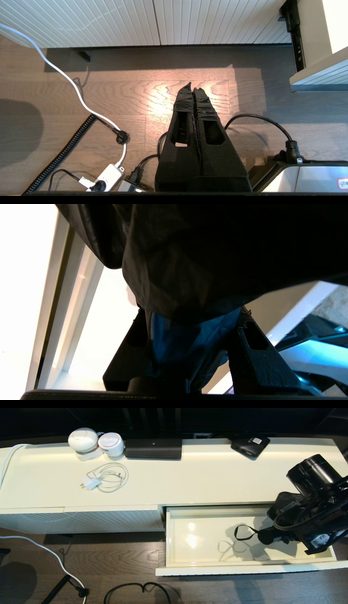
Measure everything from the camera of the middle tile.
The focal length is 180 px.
How far back from the lens is the spot at pixel (303, 357)? -> 426 millimetres
Depth reading at the spot at pixel (291, 350)? -> 415 millimetres
what's the real distance the spot at pixel (87, 327) to the spot at pixel (96, 275) -> 108 millimetres
I'd like the distance from the camera to the spot at pixel (309, 305). -> 155 millimetres
Report the depth value at the spot at pixel (303, 361). -> 429 millimetres
Quick one: the spot at pixel (87, 327) or the spot at pixel (71, 374), which is farther out from the camera? -> the spot at pixel (71, 374)
Report the depth value at the spot at pixel (96, 275). -> 260 millimetres
